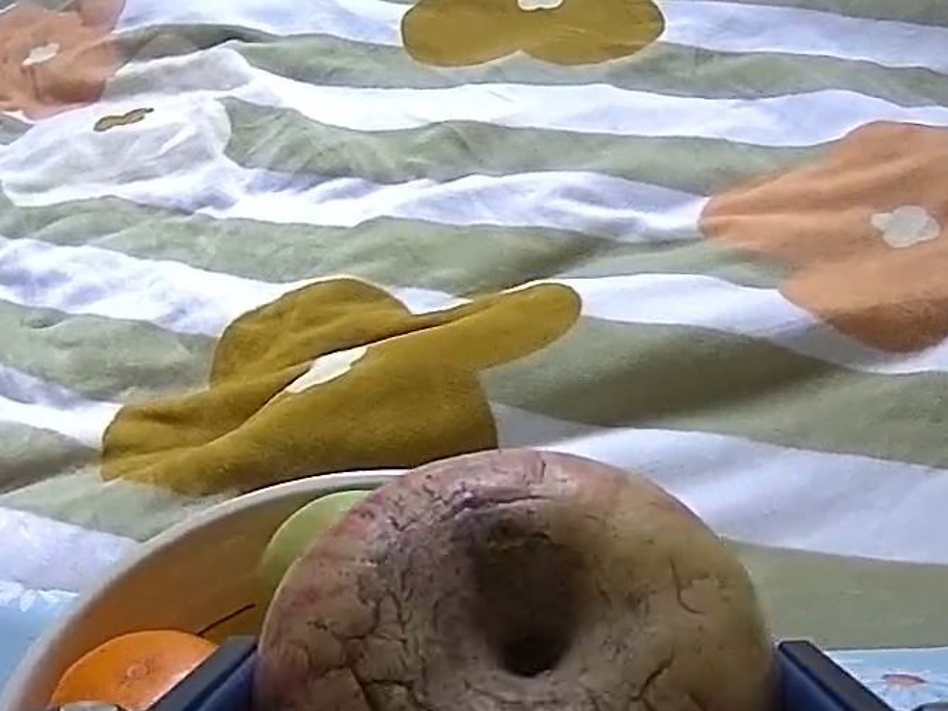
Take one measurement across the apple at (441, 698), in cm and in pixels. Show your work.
Real size ≈ 6.0 cm
Opposite edges: (255, 698), (775, 698)
Size in the image = 775 - 255 = 520 px
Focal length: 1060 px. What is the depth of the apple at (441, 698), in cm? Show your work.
Depth = focal length * real size / size in the image = 1060 * 6.0 / 520 = 12.2 cm
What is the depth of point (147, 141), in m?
0.911
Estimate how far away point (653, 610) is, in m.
0.118
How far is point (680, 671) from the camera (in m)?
0.113
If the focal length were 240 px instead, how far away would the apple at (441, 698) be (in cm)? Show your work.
Depth = focal length * real size / size in the image = 240 * 6.0 / 520 = 2.8 cm
